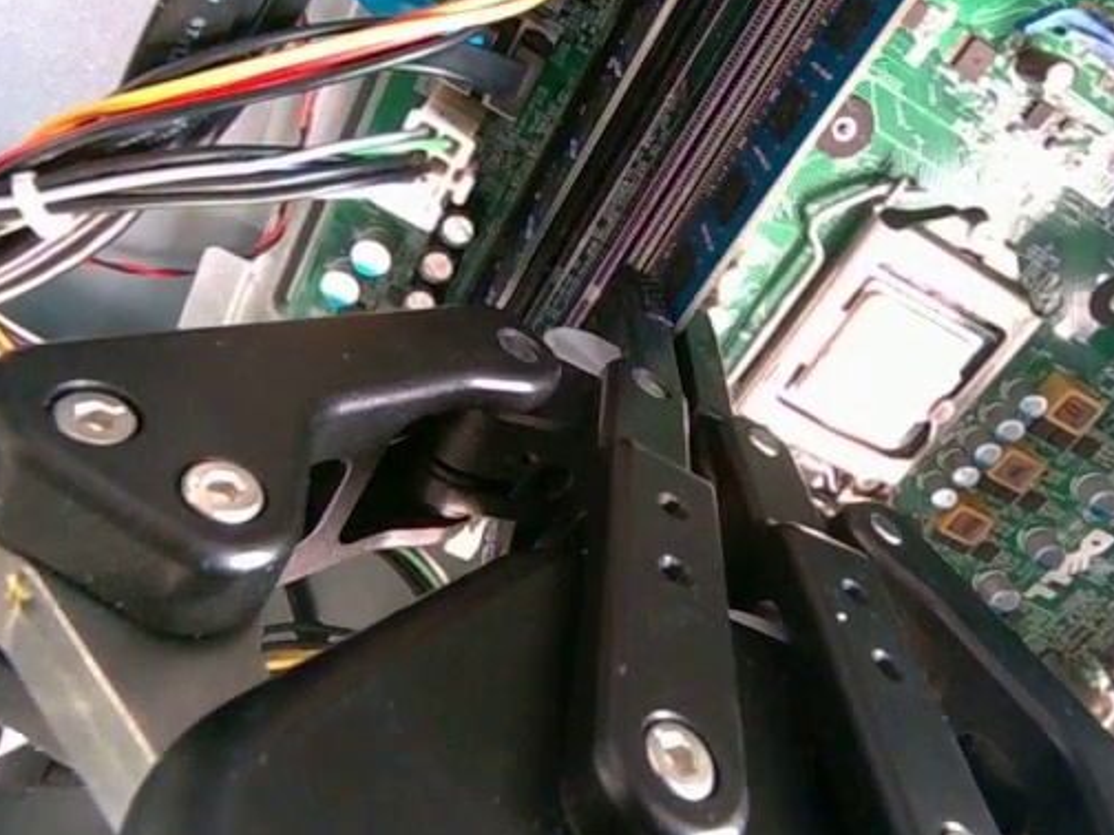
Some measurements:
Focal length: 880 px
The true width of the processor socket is 5.4 cm.
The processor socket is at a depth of 18.4 cm.
